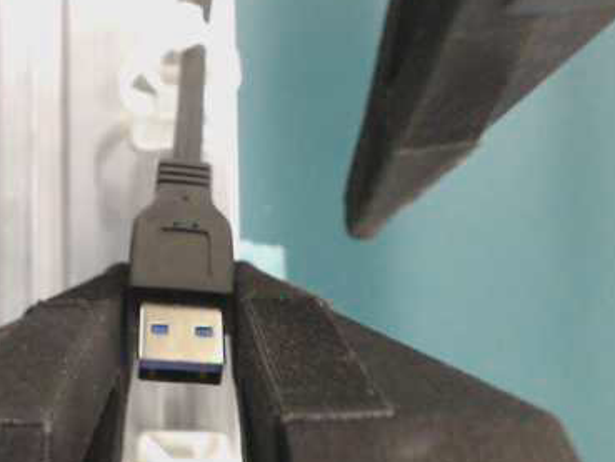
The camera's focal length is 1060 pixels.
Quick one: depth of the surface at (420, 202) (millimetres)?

about 291 millimetres

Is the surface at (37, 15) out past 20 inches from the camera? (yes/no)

no

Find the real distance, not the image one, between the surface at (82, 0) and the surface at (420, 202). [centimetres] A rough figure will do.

about 11 centimetres

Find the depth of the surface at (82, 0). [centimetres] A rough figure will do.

about 28 centimetres

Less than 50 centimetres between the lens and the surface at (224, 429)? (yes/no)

yes

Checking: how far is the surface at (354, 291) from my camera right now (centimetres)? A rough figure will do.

about 29 centimetres

